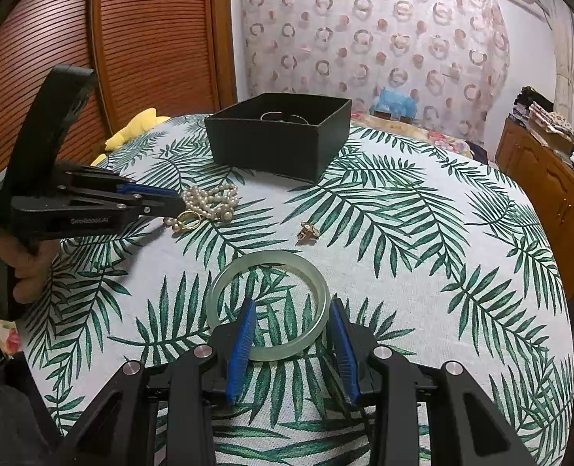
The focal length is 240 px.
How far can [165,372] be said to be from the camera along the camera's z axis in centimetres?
6.4

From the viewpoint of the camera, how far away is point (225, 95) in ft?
4.386

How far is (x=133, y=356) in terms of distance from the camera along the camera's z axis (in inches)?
4.40

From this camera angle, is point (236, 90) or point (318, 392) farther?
point (236, 90)

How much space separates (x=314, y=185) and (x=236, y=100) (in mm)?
2441

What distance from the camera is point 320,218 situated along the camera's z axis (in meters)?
0.190

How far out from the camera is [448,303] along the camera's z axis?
0.126 meters

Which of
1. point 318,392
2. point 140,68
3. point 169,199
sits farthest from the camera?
point 140,68

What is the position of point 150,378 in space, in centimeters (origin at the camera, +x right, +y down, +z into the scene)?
(-4.5, 4.7, 6.0)

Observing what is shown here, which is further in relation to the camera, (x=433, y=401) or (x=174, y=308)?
(x=174, y=308)

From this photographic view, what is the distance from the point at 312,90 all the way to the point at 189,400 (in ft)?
7.471

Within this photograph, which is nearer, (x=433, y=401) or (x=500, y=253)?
(x=433, y=401)

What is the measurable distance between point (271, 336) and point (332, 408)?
0.168ft

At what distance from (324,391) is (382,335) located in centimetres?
4.4

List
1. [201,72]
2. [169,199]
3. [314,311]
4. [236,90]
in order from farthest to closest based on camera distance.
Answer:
[236,90] > [201,72] > [169,199] > [314,311]

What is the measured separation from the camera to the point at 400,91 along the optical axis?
5.234 ft

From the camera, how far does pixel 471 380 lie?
0.173ft

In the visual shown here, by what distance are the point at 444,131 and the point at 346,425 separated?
2178 mm

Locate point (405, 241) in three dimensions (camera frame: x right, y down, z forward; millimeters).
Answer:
(88, 6, 167)

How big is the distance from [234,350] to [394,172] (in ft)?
0.774

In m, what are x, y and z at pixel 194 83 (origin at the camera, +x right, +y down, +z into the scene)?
(-0.503, -0.820, 1.078)

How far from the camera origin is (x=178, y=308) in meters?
0.137

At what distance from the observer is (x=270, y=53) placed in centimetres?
177.7
